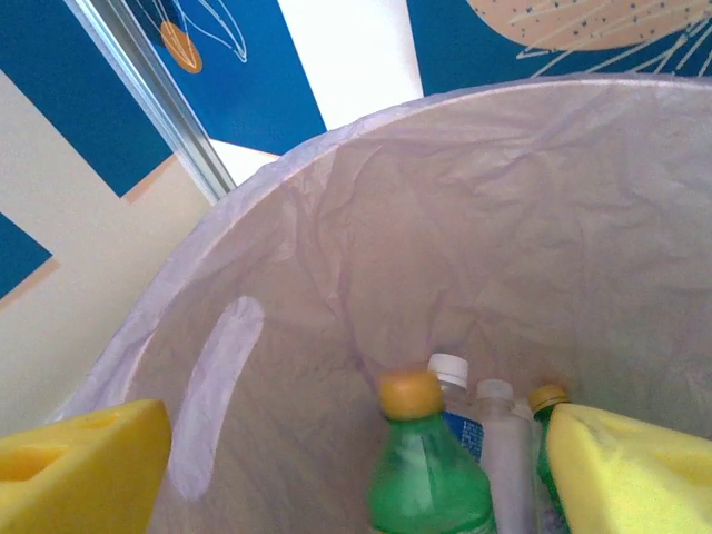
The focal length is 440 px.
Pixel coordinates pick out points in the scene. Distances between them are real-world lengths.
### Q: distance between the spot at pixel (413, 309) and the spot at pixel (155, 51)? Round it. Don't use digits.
Forty-seven centimetres.

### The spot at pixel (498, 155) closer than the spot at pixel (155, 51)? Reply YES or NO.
YES.

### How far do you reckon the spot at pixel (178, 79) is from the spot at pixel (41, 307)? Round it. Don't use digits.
Thirty-four centimetres.

